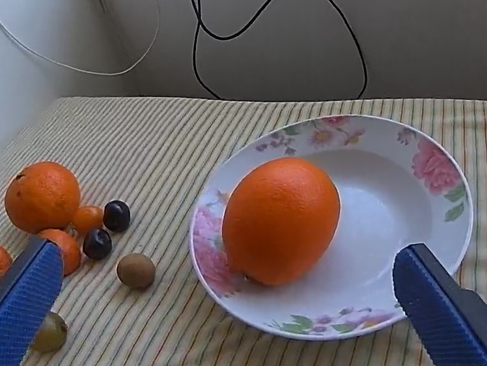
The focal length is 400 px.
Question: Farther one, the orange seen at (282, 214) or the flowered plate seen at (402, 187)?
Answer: The flowered plate

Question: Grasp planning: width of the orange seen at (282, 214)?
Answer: 6.2 cm

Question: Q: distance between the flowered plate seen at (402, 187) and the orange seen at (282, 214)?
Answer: 10.2 cm

